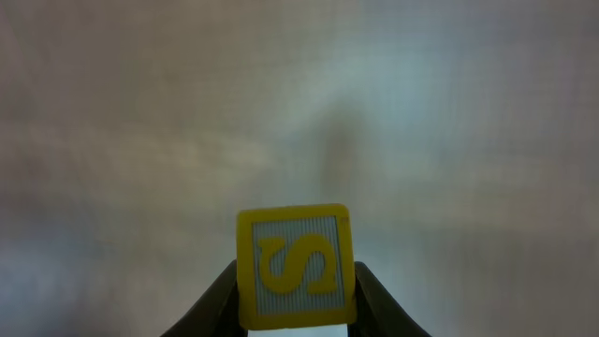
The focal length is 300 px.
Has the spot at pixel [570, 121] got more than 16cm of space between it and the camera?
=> yes
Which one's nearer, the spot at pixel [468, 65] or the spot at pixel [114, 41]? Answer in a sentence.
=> It looks like the spot at pixel [468, 65] is nearer.
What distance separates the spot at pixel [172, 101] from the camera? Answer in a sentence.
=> It's 27.2cm away.
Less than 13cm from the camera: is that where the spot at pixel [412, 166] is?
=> no
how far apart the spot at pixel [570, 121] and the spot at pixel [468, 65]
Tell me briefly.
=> About 8.4cm apart.
